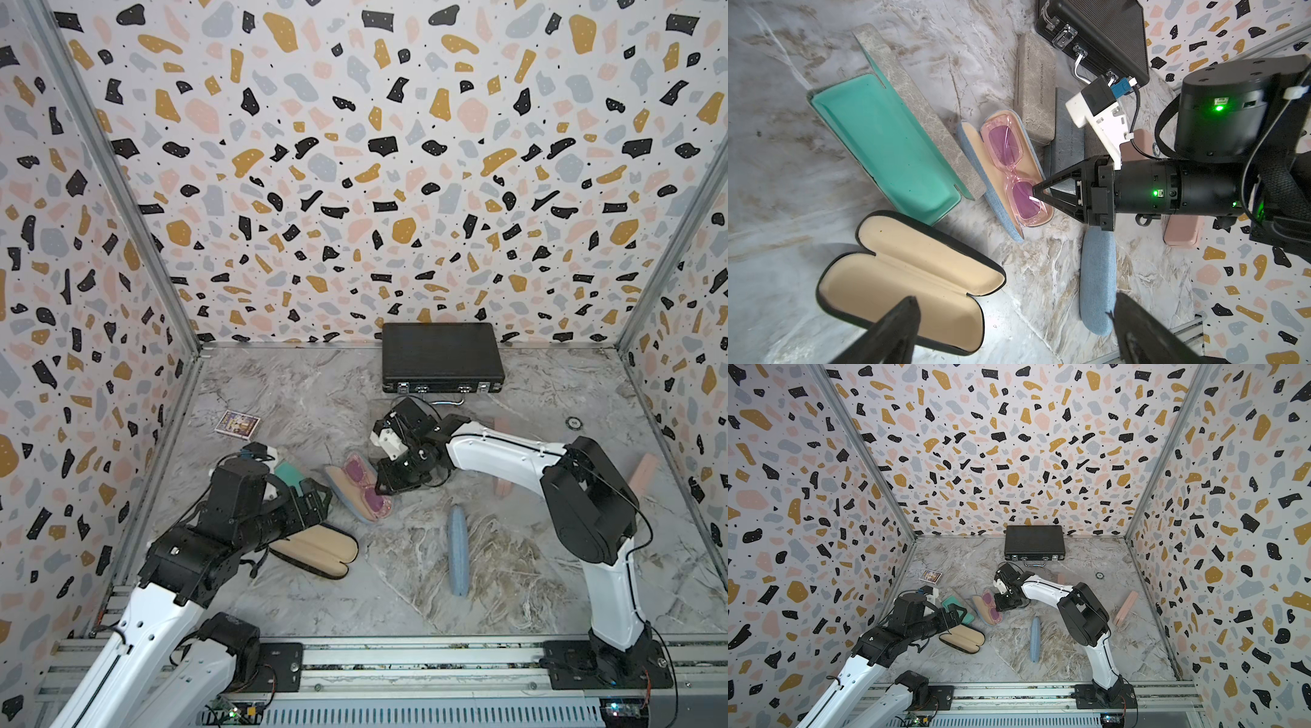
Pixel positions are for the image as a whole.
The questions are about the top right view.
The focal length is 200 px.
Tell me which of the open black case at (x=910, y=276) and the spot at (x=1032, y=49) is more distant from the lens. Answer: the spot at (x=1032, y=49)
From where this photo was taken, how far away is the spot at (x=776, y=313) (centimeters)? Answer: approximately 16.9 centimeters
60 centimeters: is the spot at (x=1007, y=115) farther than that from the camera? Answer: no
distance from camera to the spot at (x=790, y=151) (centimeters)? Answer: approximately 18.6 centimeters
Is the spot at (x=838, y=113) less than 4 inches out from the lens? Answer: no
